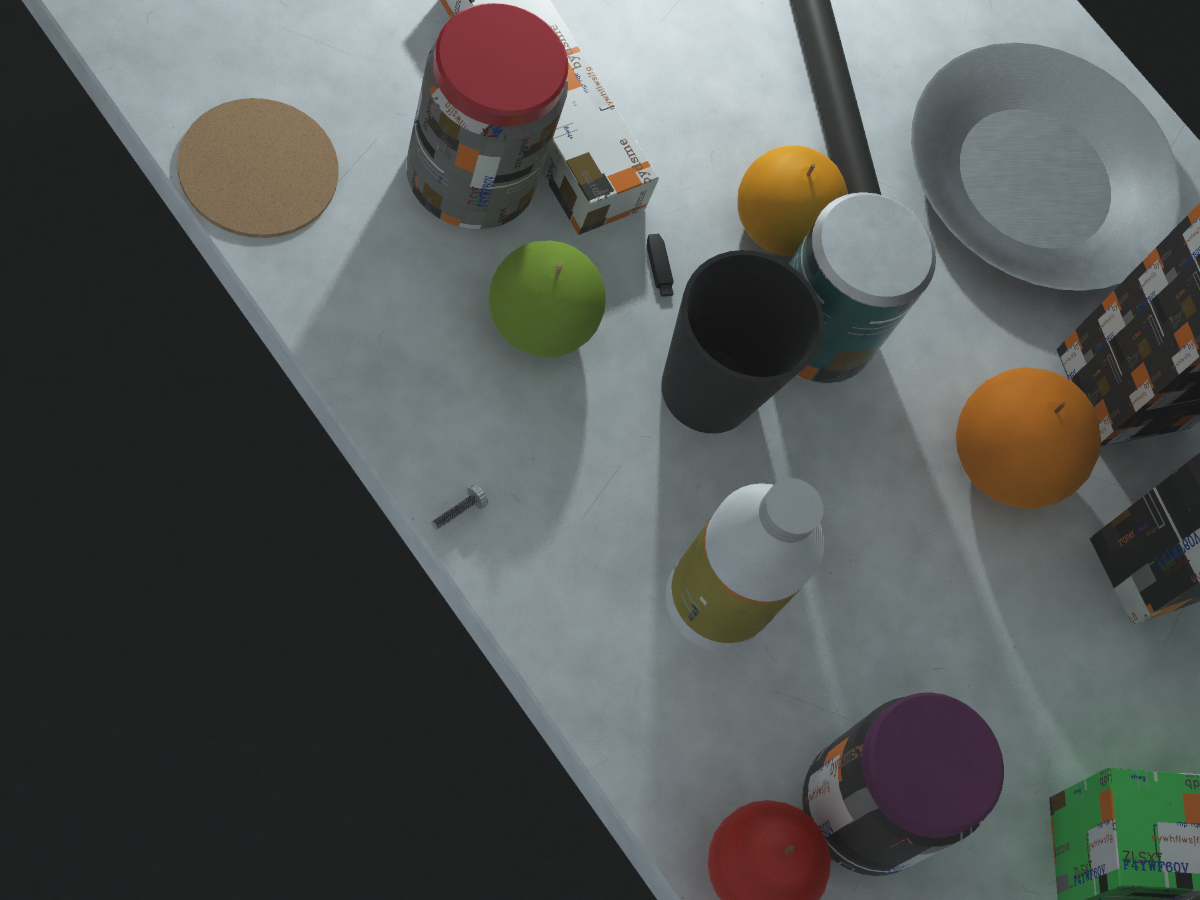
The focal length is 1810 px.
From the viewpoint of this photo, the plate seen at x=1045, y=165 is 1210mm away.
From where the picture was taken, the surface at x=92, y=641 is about 1704mm away.
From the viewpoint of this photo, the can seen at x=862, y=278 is 1015mm away.
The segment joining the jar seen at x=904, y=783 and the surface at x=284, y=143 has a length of 527mm.
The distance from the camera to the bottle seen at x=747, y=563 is 928mm.
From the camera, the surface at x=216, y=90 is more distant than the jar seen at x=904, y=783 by 200mm.
